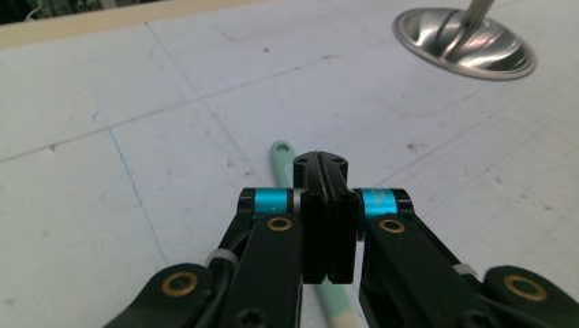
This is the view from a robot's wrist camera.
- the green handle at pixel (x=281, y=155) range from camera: 8 inches
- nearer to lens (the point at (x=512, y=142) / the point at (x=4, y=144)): the point at (x=4, y=144)
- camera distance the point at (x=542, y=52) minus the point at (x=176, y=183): 6 inches
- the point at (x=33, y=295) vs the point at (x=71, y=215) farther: the point at (x=71, y=215)
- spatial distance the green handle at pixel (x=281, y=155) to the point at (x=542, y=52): 13 inches
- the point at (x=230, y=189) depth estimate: 7 inches
